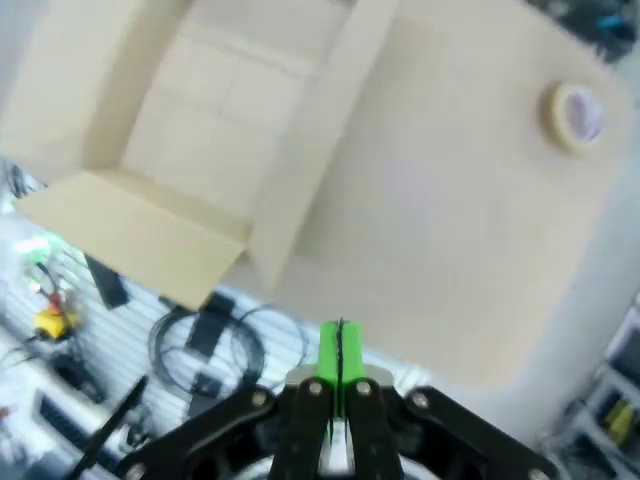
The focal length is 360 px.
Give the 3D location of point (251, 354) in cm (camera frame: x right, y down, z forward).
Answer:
(-13.7, 20.9, 68.6)

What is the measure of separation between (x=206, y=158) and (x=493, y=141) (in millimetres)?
401

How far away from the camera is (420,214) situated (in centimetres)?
48.0

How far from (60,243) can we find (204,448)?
0.789 m

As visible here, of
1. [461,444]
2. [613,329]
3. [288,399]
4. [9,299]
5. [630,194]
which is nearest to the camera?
[461,444]

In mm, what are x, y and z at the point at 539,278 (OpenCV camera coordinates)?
(338, 47, 492)

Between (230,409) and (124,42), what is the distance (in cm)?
44.5

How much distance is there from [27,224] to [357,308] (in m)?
0.700

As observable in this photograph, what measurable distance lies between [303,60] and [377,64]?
0.100 metres

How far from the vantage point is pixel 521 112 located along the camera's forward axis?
1.461 feet

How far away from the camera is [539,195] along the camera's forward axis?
467 millimetres

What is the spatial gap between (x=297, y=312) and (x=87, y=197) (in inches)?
12.60

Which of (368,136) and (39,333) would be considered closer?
(368,136)

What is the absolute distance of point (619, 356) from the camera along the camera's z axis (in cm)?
139.5

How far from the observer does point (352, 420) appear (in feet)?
0.293

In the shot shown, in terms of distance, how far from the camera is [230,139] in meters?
0.468

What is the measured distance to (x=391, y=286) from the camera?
1.645 ft

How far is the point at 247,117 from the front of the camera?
46.2cm

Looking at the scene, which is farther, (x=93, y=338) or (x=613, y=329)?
(x=613, y=329)

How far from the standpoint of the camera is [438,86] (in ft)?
1.461

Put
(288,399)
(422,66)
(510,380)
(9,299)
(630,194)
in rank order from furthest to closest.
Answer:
(630,194) > (9,299) > (510,380) > (422,66) > (288,399)

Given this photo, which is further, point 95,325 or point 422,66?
point 95,325

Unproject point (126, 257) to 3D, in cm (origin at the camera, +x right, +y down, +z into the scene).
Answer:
(-17.6, 0.8, 29.7)
